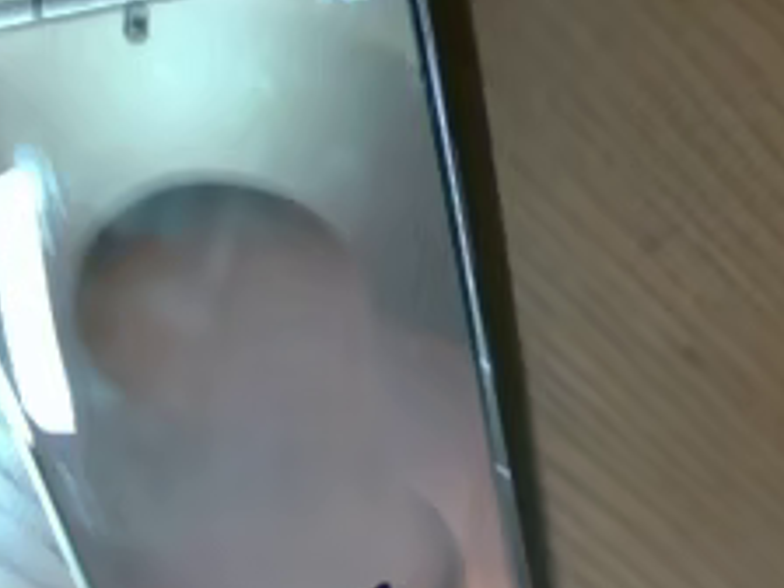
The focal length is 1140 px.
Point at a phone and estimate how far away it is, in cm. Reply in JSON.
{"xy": [176, 131], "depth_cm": 16.1}
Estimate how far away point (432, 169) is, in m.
0.165
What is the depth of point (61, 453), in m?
0.192
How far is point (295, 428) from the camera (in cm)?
19.3
